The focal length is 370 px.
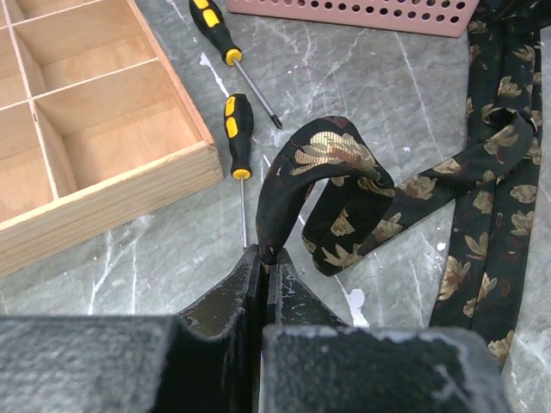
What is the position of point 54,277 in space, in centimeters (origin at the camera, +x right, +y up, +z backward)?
(-16.3, -5.3, -27.7)

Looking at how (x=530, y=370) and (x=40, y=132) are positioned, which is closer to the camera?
(x=530, y=370)

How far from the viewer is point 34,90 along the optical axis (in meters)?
0.32

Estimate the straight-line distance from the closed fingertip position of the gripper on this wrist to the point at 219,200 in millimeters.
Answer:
165

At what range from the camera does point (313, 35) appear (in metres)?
0.41

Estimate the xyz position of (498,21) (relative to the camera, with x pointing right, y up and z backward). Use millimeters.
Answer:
(238, 198, -388)

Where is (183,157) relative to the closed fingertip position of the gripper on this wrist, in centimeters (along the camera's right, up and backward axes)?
(-6.4, 5.4, -12.2)

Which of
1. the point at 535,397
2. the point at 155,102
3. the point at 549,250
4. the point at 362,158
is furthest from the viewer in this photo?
the point at 155,102

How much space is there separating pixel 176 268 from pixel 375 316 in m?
0.15

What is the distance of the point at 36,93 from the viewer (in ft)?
1.06

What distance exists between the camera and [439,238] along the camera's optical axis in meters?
0.28

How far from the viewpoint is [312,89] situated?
14.50 inches

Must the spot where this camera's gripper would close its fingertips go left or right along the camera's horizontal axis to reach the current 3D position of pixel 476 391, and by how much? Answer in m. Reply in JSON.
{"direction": "right", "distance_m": 0.018}

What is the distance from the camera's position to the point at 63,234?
0.897 feet

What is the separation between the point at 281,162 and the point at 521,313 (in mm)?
226

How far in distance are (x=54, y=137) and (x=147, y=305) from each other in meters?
0.17

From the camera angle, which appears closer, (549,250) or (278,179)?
(278,179)

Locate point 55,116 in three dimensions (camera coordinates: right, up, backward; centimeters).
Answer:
(-18.8, 7.7, -32.0)

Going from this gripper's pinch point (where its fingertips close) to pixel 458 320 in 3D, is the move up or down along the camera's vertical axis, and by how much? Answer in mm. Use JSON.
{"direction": "down", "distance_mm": 59}

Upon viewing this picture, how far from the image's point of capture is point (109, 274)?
0.910 feet

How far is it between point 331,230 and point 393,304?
0.10 meters

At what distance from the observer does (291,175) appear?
0.13m

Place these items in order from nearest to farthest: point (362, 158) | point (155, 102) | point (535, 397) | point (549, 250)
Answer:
point (362, 158) < point (535, 397) < point (549, 250) < point (155, 102)

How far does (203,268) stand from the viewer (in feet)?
0.91

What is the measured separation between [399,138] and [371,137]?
26mm

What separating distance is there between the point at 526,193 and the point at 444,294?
11.5cm

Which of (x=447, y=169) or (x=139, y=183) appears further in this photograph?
(x=447, y=169)
